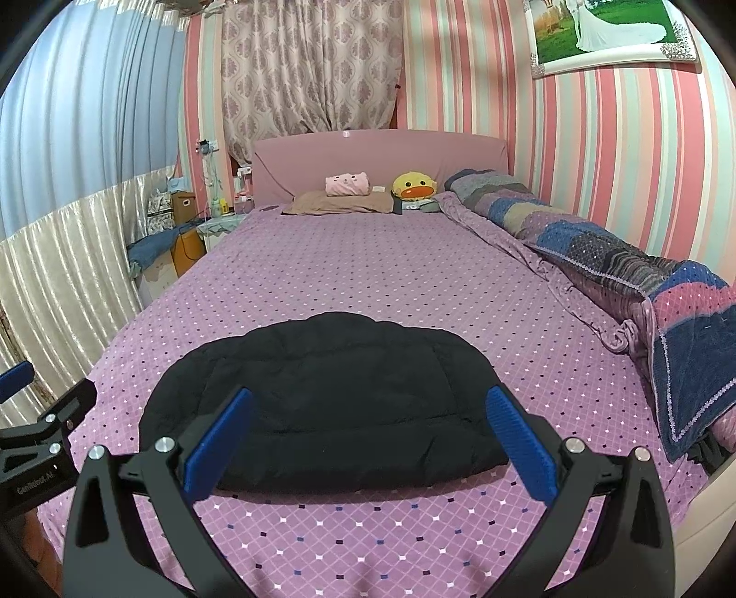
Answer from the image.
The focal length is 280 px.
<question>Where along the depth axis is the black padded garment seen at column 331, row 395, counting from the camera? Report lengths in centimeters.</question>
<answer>Roughly 37.0 centimeters</answer>
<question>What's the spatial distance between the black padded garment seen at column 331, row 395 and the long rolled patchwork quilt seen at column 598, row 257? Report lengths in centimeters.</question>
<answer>Roughly 81.5 centimeters</answer>
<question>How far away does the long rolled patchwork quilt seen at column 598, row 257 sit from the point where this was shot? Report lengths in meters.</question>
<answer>Roughly 0.627 meters</answer>
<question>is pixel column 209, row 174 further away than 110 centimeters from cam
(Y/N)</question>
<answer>Y</answer>
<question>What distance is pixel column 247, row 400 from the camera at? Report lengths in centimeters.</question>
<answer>Roughly 10.7 centimeters</answer>
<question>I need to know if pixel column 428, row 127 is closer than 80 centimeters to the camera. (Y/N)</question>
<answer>N</answer>
